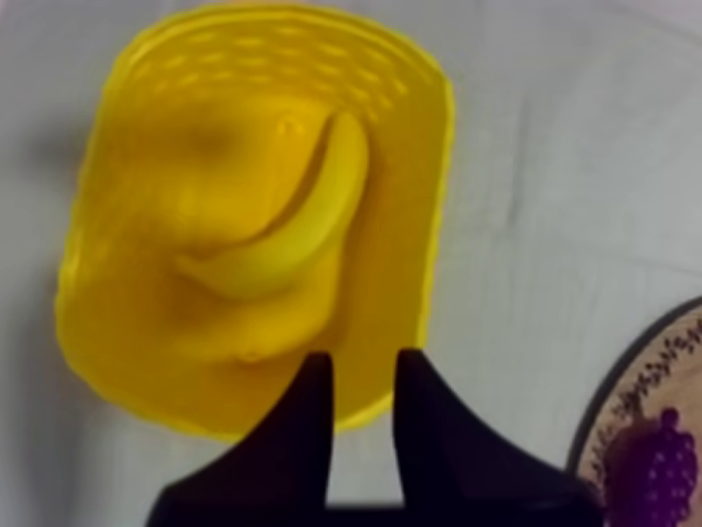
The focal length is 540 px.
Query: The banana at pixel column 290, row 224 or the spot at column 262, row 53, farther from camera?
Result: The banana at pixel column 290, row 224
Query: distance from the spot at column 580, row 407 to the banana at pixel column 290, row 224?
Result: About 10.0 in
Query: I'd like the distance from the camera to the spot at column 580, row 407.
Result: About 14.8 in
